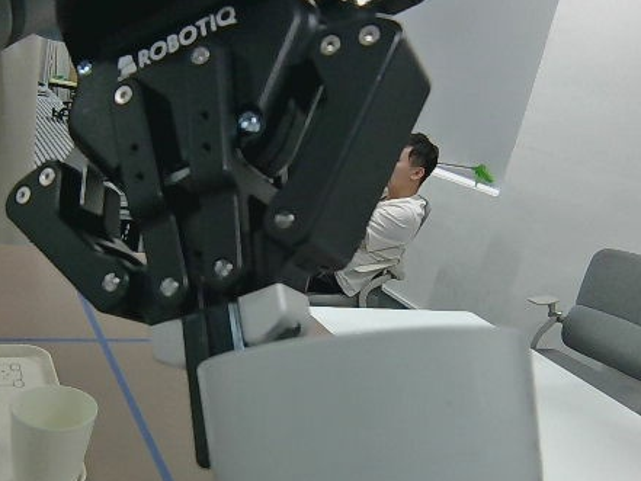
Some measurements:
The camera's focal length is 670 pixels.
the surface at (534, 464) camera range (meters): 0.142
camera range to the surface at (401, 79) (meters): 0.182
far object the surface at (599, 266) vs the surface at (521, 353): surface at (599, 266)
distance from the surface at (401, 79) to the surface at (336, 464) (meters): 0.103
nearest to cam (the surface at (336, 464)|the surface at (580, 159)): surface at (336, 464)
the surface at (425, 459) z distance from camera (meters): 0.129
